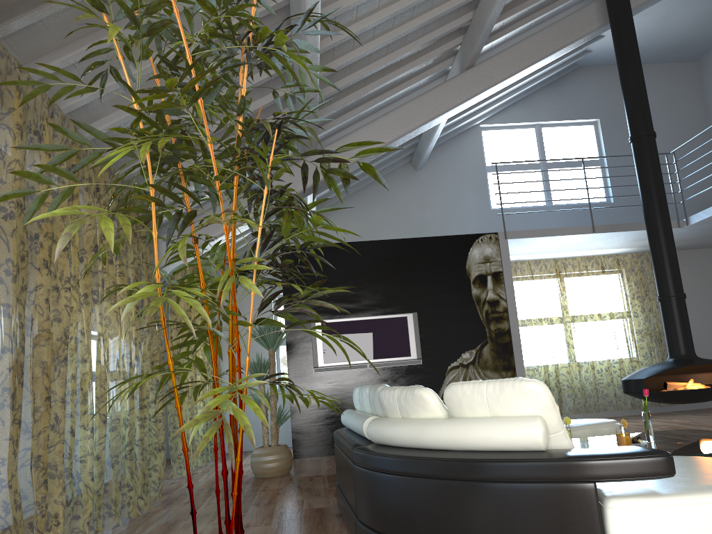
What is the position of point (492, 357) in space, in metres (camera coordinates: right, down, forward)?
(1.71, 1.14, 7.74)

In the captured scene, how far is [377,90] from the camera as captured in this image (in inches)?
260

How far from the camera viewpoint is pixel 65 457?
19.5 ft

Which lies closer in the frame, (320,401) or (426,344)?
(320,401)

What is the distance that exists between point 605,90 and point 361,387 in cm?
860

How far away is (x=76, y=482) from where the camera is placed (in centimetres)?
685

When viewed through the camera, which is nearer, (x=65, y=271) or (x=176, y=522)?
(x=176, y=522)

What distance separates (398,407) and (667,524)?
1.19 metres

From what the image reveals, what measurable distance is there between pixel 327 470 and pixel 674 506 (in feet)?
14.8

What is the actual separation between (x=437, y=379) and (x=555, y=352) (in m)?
11.9

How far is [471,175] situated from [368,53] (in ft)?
15.7

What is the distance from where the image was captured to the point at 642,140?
610cm

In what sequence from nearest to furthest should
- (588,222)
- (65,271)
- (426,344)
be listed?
(426,344), (588,222), (65,271)

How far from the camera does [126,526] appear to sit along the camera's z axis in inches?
163

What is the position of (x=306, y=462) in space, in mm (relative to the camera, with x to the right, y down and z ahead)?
(-556, 2188, 6894)

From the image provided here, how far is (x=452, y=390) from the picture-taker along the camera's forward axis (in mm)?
2531

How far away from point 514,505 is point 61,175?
6.09ft

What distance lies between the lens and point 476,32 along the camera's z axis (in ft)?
20.1

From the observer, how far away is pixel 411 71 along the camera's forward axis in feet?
21.2

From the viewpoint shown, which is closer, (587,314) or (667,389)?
(667,389)

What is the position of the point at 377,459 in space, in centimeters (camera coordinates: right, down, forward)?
(10, 84, 268)

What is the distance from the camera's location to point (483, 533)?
220 cm

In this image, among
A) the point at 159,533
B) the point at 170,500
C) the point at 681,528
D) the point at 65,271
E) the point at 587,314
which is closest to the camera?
the point at 681,528
